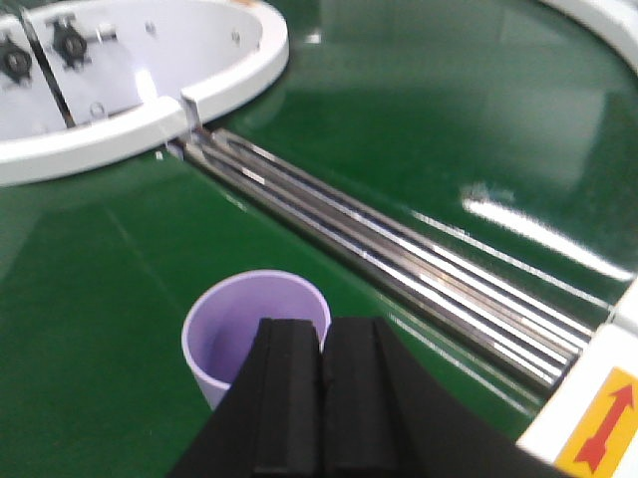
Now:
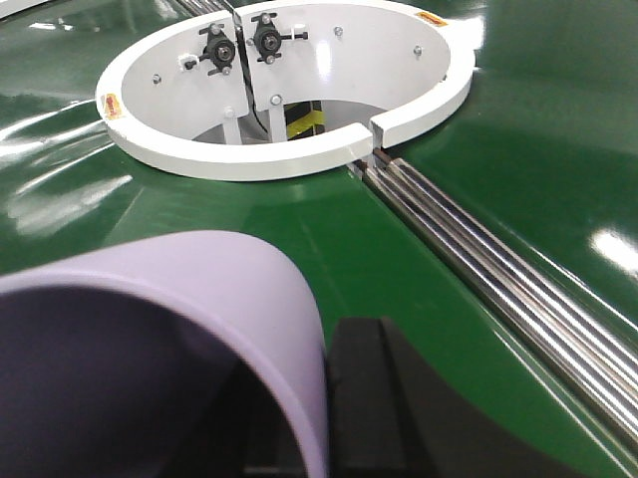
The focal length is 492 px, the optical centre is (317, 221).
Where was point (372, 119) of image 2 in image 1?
[181, 90]
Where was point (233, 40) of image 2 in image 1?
[27, 48]
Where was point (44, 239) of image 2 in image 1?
out of view
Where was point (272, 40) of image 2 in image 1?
[75, 44]
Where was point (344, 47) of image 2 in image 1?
[159, 43]
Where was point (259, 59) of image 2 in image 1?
[65, 66]
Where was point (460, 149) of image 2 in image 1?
[284, 113]
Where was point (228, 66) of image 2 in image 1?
[27, 77]
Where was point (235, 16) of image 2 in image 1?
[26, 23]
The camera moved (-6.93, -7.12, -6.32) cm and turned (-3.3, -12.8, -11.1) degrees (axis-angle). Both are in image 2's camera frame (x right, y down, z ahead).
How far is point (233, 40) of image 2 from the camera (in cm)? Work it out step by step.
Same point in image 1: (27, 48)
Lens distortion: small
Without the rotation = (27, 48) rotated by (3.3, 12.8, 11.1) degrees = (192, -7)
Shift in y = -7 - 40 = -47 px
Pixels from centre = -7 - 221 = -228 px
Depth = (focal length * move down - pixels from centre * move ahead) / shift = (492 * (-7.12) - (-228) * (-6.32)) / (-47) = (-3503.04 - 1440.96) / (-47) = -4944 / (-47) = 105.2 cm
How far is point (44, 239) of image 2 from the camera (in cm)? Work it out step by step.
Same point in image 1: out of view, so can't triangulate
Depth by eye ~ 61.0 cm
